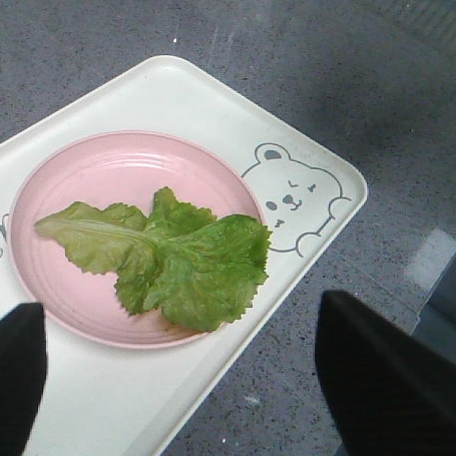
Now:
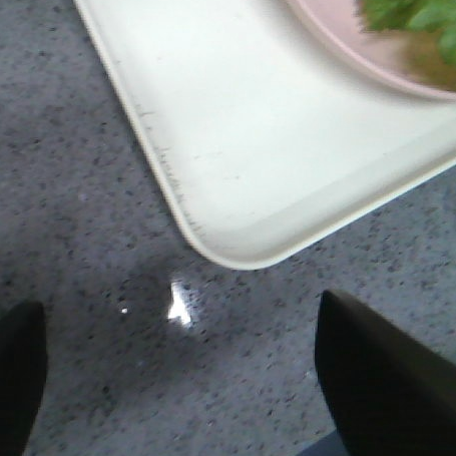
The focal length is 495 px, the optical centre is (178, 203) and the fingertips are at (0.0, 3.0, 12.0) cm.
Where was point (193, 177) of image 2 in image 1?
out of view
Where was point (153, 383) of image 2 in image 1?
out of view
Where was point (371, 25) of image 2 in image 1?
[130, 312]
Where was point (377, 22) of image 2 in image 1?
[133, 309]
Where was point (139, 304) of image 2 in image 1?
out of view
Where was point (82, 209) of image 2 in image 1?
out of view
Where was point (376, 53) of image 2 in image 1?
[144, 325]
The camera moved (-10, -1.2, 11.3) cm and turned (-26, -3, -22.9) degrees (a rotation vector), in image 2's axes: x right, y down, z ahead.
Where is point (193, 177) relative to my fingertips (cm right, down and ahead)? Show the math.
Match in image 1: out of view, so can't triangulate
Depth ≈ 21.6 cm
Right of the camera = (x - centre x) * depth / focal length = (193 - 178) * 21.6 / 495 = 0.7 cm
Down from the camera = (y - centre y) * depth / focal length = (177 - 203) * 21.6 / 495 = -1.1 cm
Offset = (right, down, depth) - fingertips = (0.7, -1.1, 21.6) - (0.0, 3.0, 12.0) = (0.7, -4.1, 9.6) cm
Between the fingers? no
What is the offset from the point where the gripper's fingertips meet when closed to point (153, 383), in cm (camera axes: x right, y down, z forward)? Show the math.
Match in image 1: out of view, so can't triangulate
Depth ≈ 20.6 cm
Right of the camera = (x - centre x) * depth / focal length = (153 - 178) * 20.6 / 495 = -1.0 cm
Down from the camera = (y - centre y) * depth / focal length = (383 - 203) * 20.6 / 495 = 7.5 cm
Offset = (right, down, depth) - fingertips = (-1.0, 7.5, 20.6) - (0.0, 3.0, 12.0) = (-1.0, 4.5, 8.6) cm
Between the fingers? no
